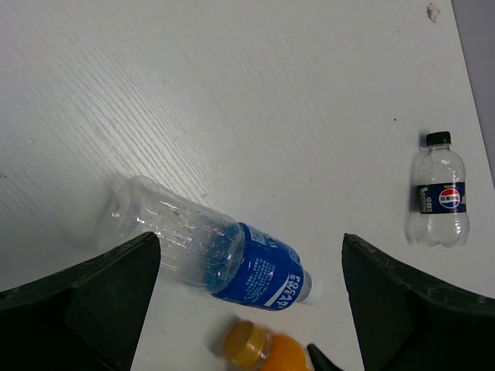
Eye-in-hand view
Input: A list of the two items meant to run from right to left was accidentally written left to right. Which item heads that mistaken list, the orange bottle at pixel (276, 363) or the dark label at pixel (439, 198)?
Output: The orange bottle.
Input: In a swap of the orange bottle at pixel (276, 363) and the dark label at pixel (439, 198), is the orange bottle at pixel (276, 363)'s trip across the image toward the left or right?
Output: Right.
